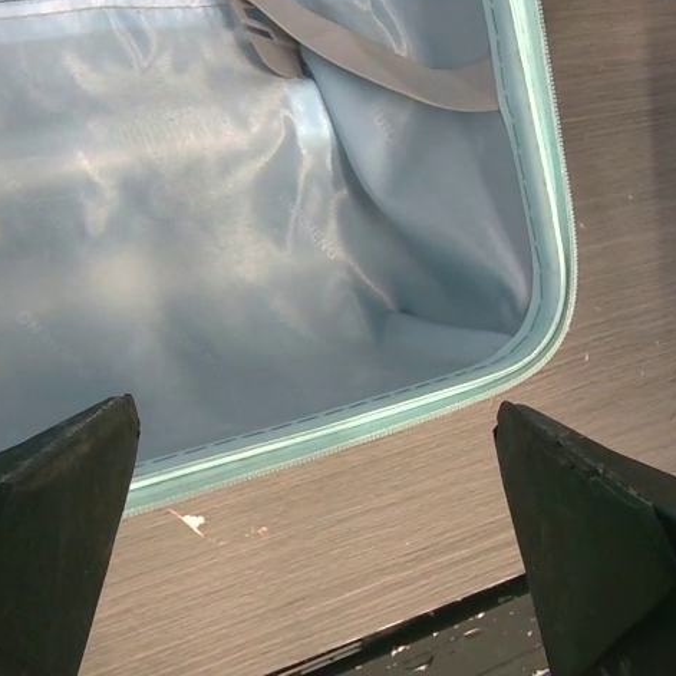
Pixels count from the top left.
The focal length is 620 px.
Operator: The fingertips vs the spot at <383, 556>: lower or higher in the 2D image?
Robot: Higher
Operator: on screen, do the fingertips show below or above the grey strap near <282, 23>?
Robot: Below
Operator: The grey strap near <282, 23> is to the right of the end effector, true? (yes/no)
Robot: No
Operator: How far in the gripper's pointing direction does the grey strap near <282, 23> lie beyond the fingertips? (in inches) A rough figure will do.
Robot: Approx. 9 in
